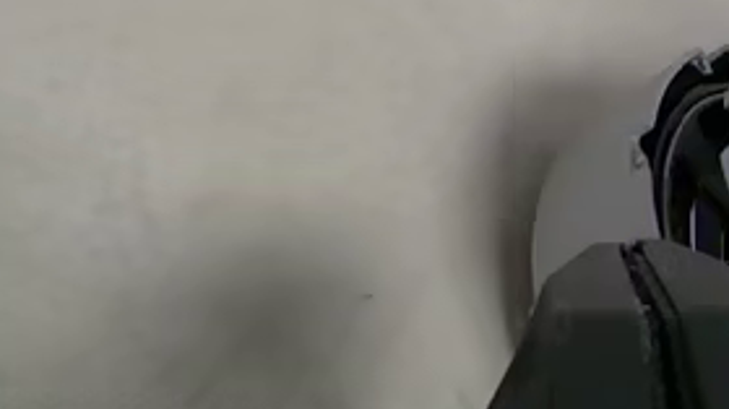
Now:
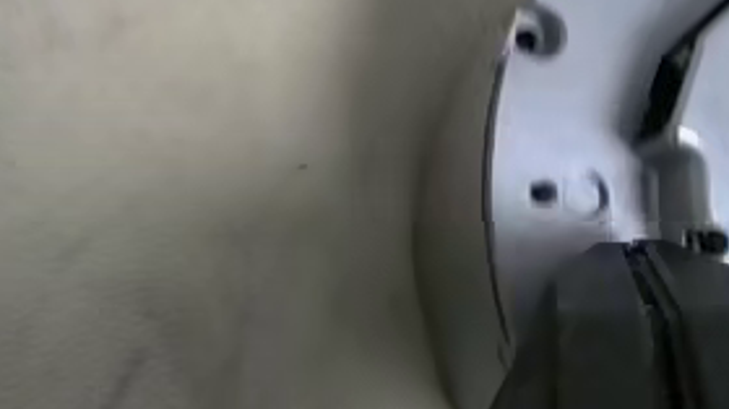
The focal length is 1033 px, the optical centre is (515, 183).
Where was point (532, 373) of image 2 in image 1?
on the gripper
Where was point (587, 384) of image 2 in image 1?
on the gripper
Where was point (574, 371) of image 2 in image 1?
on the gripper
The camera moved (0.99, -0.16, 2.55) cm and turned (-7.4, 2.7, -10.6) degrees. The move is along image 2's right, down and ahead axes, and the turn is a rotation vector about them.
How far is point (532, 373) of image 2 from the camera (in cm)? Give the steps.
Same point in image 1: it moves with the camera, so can't triangulate
Depth ≈ 7.5 cm
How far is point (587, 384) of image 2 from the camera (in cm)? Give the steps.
Same point in image 1: it moves with the camera, so can't triangulate
Depth ≈ 7.1 cm
